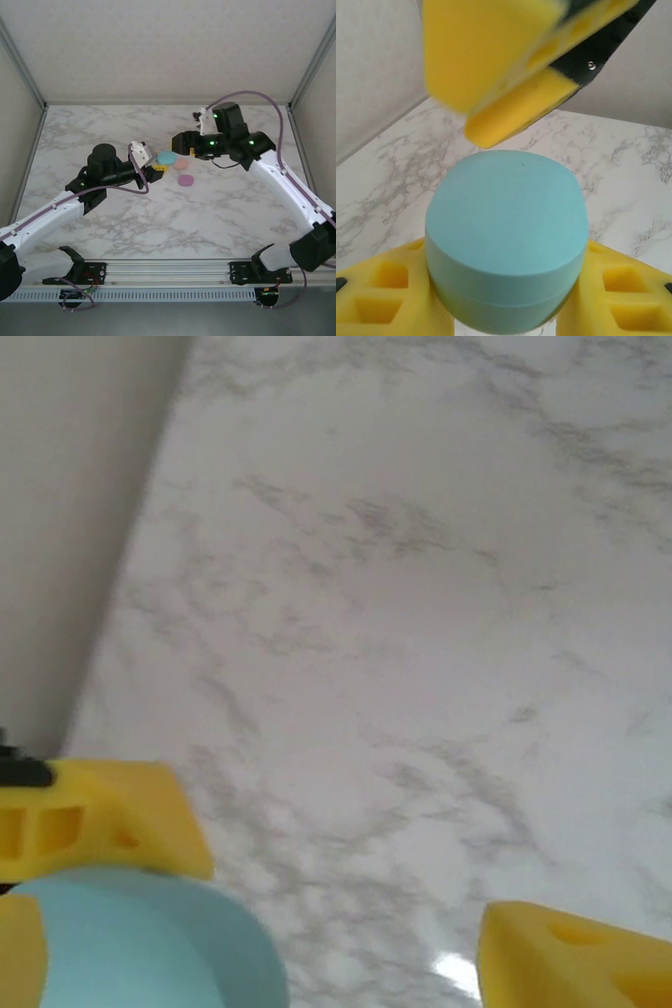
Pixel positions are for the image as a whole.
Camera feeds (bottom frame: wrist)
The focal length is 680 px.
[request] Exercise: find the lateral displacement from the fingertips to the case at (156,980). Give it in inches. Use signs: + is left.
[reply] 0.7
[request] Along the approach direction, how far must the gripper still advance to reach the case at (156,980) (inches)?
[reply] 0.3
